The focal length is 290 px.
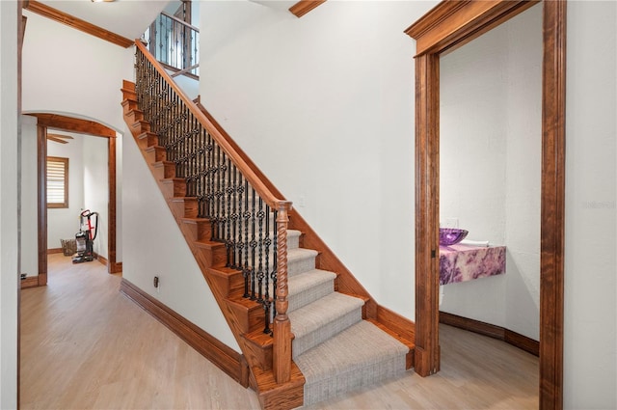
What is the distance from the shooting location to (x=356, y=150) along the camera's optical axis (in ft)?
8.23

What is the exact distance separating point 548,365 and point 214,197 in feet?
7.62

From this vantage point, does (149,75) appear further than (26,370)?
Yes

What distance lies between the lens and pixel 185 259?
2561 mm

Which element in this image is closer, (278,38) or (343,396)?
(343,396)

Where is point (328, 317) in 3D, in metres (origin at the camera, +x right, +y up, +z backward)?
(0.14, -0.82, -2.13)

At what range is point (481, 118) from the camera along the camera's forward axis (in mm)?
2730

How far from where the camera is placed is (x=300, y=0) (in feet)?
9.63

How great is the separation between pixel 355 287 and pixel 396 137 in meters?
1.32

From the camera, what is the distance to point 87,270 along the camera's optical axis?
5168 millimetres

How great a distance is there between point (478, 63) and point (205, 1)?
12.9 ft

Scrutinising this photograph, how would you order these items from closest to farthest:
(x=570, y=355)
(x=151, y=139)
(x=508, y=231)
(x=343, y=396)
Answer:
1. (x=570, y=355)
2. (x=343, y=396)
3. (x=508, y=231)
4. (x=151, y=139)

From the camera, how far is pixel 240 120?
12.7 feet

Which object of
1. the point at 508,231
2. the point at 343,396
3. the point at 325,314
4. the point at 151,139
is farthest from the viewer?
the point at 151,139

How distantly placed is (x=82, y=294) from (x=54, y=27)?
131 inches

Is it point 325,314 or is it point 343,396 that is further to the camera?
point 325,314

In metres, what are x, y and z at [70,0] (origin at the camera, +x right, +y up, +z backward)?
(-2.66, 2.29, -3.26)

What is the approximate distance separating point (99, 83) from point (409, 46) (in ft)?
13.0

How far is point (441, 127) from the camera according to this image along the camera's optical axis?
3010 millimetres

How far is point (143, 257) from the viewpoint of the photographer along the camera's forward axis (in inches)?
133

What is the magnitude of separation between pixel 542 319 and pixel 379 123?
1.61 m

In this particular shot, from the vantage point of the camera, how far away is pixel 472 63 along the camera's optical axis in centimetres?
280

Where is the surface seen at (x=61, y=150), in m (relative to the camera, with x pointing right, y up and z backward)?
(-5.75, 1.25, -6.77)
